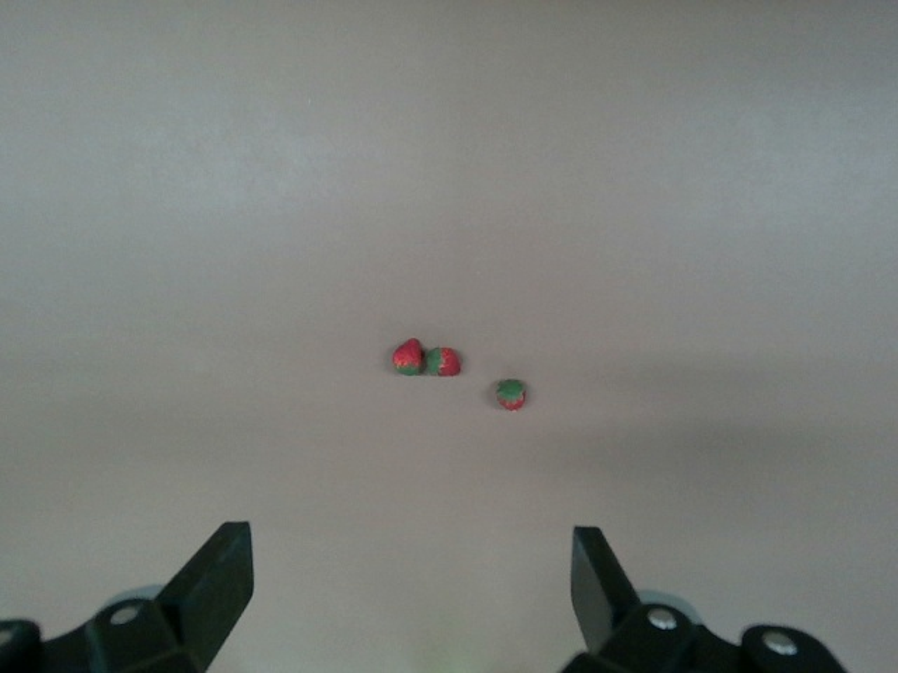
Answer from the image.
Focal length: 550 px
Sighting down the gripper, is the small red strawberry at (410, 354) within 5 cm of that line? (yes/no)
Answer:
yes
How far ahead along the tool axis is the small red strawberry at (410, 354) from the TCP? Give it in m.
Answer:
0.397 m
